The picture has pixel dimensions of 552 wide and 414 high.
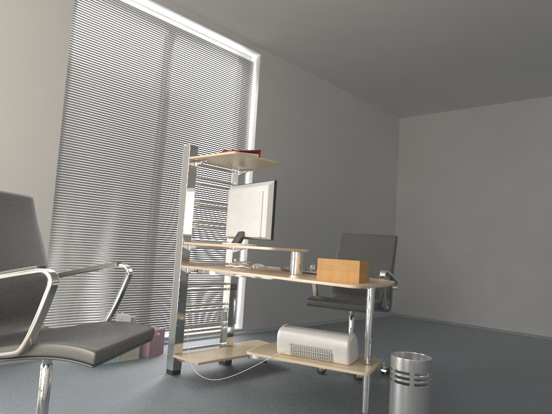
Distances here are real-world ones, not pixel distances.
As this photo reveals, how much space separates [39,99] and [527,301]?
5.76m

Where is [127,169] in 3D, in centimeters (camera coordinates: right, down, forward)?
(-124, -31, 398)

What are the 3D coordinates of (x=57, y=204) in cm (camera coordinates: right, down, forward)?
(-162, -2, 355)

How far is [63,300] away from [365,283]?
2.33m

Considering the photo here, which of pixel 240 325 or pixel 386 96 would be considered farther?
pixel 386 96

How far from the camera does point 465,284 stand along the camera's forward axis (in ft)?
21.2

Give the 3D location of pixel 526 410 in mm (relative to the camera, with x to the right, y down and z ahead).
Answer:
(1520, 1236, 2903)

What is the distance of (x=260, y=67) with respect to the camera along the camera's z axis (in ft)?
16.7

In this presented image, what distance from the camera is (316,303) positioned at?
136 inches

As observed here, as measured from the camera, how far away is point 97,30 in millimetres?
3794

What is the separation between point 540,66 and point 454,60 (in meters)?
0.92

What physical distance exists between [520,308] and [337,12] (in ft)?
14.0

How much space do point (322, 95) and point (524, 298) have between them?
11.7 ft

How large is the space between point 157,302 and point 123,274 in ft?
1.40

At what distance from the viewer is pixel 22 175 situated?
3.31 metres

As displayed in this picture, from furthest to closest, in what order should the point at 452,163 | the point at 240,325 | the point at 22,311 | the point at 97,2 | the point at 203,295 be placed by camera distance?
the point at 452,163, the point at 240,325, the point at 203,295, the point at 97,2, the point at 22,311

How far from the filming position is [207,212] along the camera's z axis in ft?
15.1

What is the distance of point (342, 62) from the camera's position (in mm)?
5343

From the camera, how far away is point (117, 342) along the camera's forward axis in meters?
1.63

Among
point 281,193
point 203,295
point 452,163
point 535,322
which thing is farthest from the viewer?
point 452,163

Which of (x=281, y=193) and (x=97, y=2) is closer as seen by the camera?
(x=97, y=2)

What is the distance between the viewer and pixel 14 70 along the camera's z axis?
10.7 ft

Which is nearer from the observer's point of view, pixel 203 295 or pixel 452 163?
pixel 203 295
